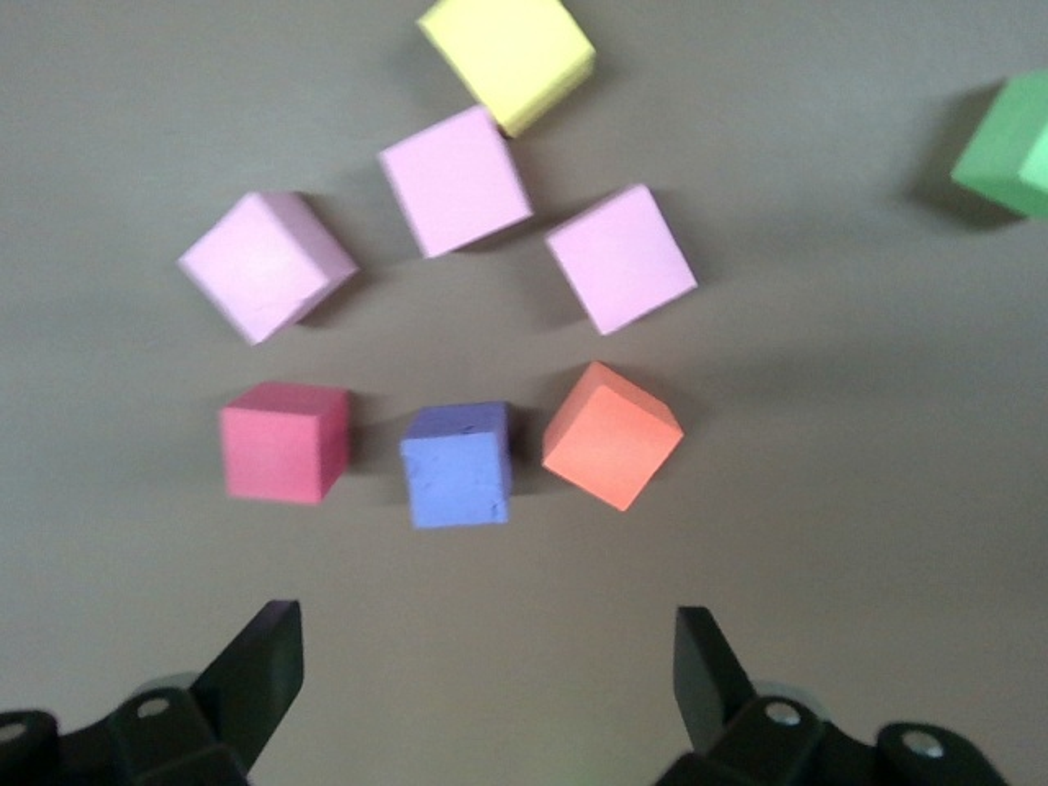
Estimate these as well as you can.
To grasp the purple block at (616, 252), what opening width is needed?
Answer:
~6.0 centimetres
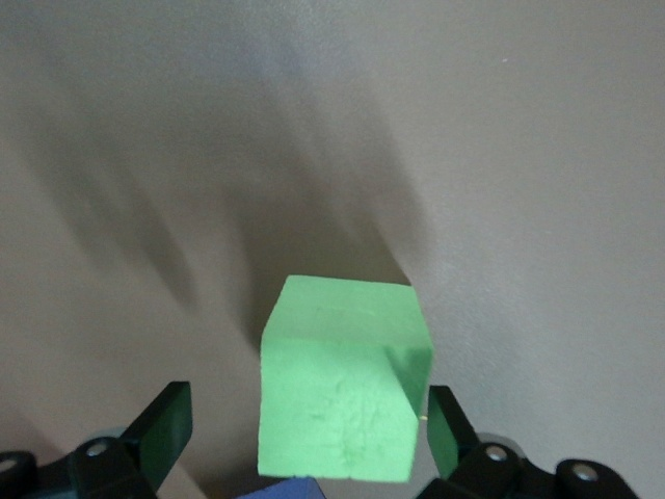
To grasp the green block at (347, 348), what opening width is needed?
Answer:
~5.7 centimetres
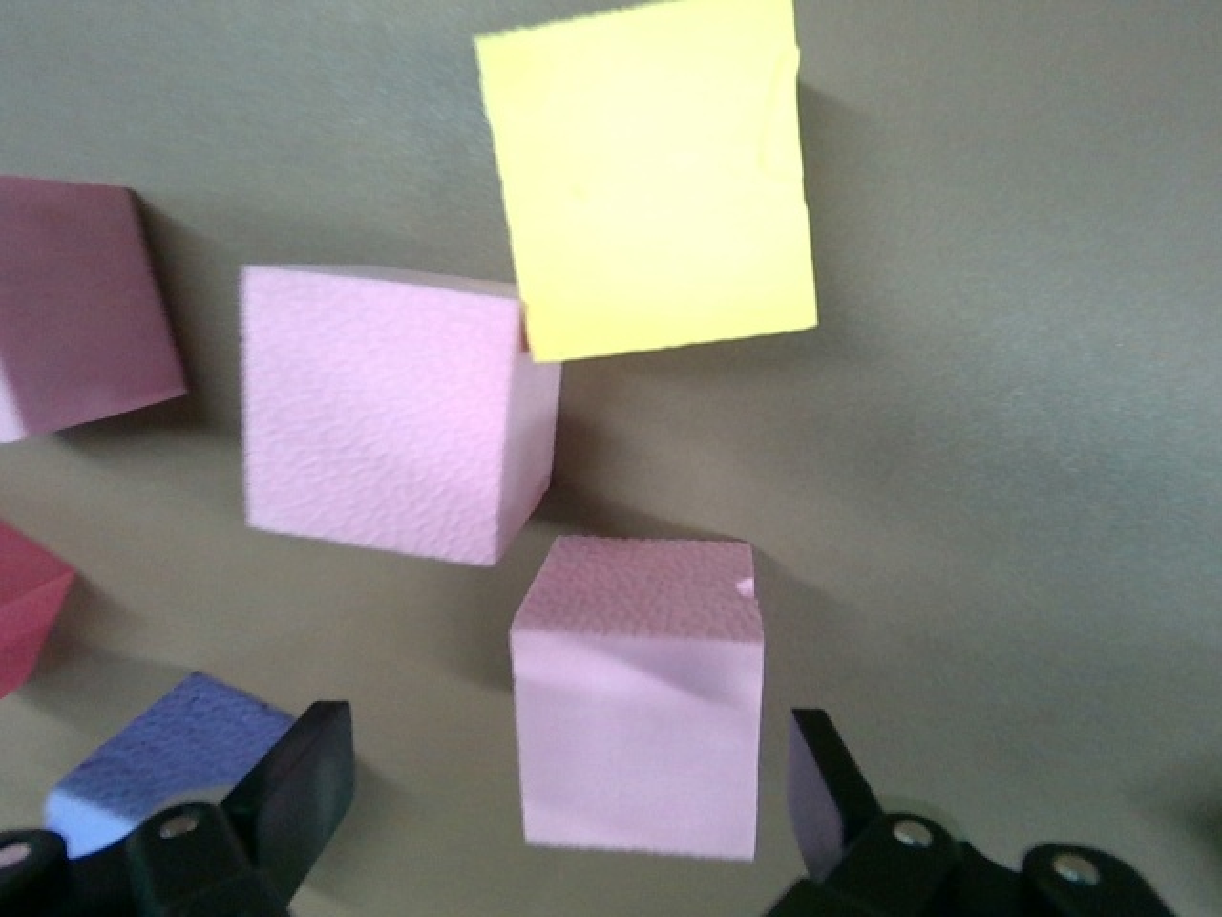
To grasp the pink block at (638, 635), what opening width is needed?
Answer:
~5.8 centimetres
